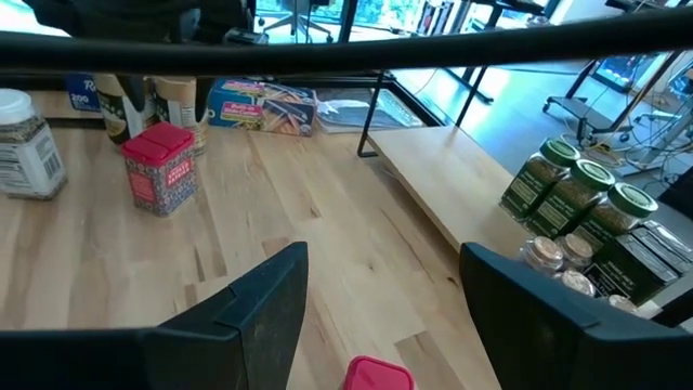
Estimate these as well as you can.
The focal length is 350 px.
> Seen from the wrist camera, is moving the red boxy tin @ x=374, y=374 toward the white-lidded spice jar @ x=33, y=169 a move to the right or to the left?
left
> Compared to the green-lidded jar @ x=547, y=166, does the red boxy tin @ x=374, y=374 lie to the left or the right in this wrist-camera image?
left
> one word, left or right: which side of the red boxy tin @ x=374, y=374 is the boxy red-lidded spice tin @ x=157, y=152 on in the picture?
left
